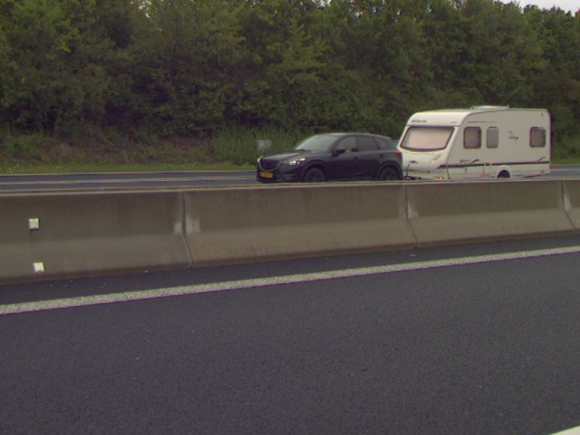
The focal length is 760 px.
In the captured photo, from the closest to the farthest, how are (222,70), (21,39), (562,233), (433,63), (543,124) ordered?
(562,233)
(543,124)
(21,39)
(222,70)
(433,63)

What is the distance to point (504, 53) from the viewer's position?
58365 millimetres

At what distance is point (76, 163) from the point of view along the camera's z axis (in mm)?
29172

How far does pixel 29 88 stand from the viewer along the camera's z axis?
31558 mm

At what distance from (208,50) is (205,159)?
987cm

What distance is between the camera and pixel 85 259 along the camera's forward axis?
760 cm

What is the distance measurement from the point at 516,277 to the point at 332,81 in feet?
126

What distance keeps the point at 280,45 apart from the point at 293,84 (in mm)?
2699

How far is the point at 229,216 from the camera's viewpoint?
8895 mm

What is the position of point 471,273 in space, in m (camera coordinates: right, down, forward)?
(1.88, 0.54, 8.61)

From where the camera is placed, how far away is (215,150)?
37861 millimetres

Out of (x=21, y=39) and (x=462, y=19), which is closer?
(x=21, y=39)

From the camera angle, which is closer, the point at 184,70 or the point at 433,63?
the point at 184,70

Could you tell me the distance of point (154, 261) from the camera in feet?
26.6

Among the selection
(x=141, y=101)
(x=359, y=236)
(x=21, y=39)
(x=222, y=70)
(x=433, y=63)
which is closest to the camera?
(x=359, y=236)

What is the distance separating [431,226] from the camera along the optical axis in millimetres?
10895

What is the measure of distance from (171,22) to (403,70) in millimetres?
19191

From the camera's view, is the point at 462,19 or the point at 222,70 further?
the point at 462,19

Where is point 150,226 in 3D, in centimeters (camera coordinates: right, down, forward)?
(-151, 11, 816)

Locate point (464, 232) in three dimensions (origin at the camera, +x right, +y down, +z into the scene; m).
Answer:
(2.38, 0.17, 11.24)

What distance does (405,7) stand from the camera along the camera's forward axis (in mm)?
52430

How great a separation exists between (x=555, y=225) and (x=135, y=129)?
2671 centimetres

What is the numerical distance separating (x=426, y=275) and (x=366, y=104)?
4064cm
